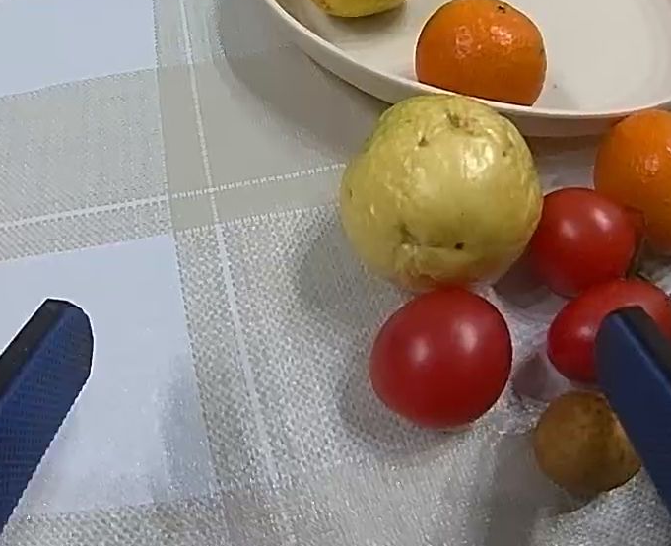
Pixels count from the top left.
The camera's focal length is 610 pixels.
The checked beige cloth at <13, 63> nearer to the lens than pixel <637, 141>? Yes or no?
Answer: no
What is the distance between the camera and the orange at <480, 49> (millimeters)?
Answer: The orange at <480, 49> sits about 185 mm away.
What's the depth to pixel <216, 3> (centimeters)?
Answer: It's about 25.8 cm away.
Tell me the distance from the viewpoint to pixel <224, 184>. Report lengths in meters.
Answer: 0.203 m from the camera.
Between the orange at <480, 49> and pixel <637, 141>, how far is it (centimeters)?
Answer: Best guess: 6.0 cm.
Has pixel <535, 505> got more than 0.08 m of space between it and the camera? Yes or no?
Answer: yes
